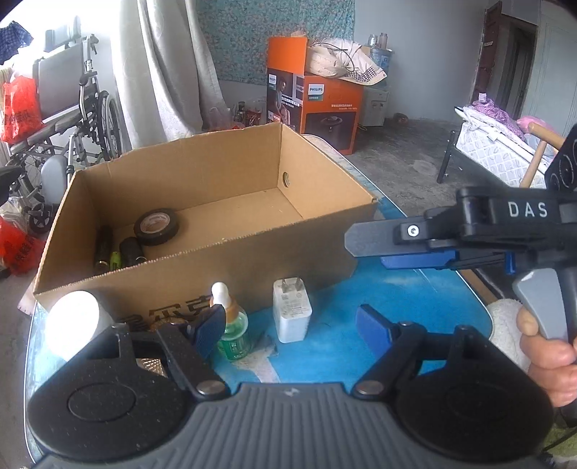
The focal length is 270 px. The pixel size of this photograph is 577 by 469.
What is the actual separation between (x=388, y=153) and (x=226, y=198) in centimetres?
161.3

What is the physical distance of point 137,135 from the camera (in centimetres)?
108.2

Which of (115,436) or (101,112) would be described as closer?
(115,436)

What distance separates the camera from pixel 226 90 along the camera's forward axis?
167.2 centimetres

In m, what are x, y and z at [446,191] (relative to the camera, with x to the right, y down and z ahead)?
(0.932, -0.331, 1.388)

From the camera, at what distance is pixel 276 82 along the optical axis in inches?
54.29

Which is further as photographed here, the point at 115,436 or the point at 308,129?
the point at 308,129

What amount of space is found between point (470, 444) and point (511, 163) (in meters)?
1.49

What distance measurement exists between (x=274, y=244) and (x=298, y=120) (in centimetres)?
131.5

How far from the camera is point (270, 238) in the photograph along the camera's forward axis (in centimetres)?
21.4

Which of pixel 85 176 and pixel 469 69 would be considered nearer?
pixel 85 176

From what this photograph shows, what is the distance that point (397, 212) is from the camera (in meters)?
0.42

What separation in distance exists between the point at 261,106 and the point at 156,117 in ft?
3.10

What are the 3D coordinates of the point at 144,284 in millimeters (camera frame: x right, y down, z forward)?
(-114, 29, 187)

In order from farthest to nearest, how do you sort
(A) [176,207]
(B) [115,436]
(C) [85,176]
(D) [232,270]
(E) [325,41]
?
(E) [325,41] → (A) [176,207] → (C) [85,176] → (D) [232,270] → (B) [115,436]

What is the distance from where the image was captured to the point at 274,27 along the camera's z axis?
1449mm

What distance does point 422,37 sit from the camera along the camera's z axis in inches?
70.73

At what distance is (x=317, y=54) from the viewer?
111.2cm

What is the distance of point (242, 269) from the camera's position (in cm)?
22.5

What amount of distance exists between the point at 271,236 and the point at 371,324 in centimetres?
12.0

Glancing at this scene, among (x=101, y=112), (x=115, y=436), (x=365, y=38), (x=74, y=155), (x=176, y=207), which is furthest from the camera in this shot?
(x=365, y=38)

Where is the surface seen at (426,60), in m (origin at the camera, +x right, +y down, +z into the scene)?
(1.389, -1.898, 1.997)

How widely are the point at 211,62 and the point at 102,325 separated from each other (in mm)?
1351
